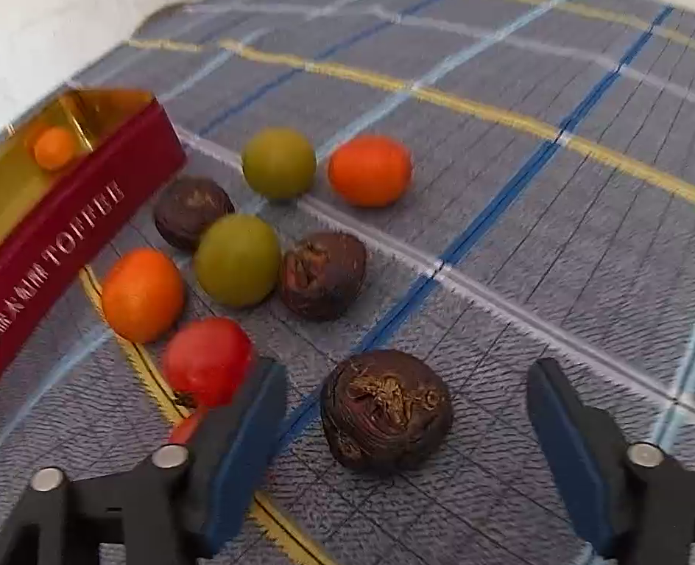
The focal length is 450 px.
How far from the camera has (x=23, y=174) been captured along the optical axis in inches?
12.46

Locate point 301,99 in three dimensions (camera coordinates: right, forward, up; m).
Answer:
(-0.034, 0.290, 0.123)

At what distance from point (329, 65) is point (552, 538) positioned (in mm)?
328

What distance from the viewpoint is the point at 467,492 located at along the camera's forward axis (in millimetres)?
124

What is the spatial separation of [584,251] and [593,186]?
0.04 m

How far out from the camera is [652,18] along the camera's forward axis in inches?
11.74

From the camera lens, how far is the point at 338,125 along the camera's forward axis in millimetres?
259

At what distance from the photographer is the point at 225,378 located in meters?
0.14

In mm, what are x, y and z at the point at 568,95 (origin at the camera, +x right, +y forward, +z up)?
(133, 236, 114)

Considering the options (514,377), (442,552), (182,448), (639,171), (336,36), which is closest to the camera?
(182,448)

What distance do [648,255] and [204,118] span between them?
0.30 meters

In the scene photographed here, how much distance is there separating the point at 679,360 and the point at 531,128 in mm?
149

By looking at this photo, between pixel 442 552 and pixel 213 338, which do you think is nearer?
pixel 442 552

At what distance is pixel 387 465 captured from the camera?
12.2 centimetres

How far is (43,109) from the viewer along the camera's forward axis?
0.31m

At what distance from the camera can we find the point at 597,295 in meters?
0.15

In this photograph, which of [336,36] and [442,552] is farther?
[336,36]

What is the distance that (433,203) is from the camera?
0.20 m

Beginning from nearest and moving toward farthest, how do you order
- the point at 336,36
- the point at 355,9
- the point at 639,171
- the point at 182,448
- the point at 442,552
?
the point at 182,448 → the point at 442,552 → the point at 639,171 → the point at 336,36 → the point at 355,9

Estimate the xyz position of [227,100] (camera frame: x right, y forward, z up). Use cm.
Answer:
(-9.4, 31.7, 13.5)

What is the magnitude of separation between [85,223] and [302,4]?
37.2 centimetres

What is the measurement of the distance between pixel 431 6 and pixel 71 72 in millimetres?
1613
